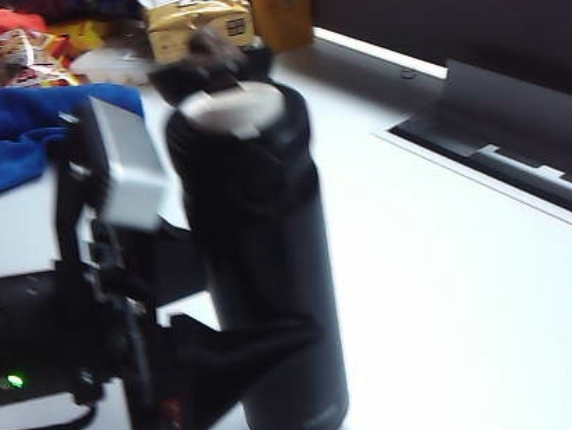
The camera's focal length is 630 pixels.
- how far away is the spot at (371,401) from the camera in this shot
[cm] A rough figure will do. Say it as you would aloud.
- forty-one centimetres
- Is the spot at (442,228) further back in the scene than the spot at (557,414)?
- yes
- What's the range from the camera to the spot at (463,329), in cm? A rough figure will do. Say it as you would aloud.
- forty-five centimetres
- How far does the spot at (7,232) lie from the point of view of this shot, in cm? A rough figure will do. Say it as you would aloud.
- sixty-two centimetres
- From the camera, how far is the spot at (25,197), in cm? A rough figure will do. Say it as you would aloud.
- sixty-seven centimetres
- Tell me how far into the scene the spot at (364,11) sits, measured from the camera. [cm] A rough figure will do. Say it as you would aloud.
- eighty-four centimetres
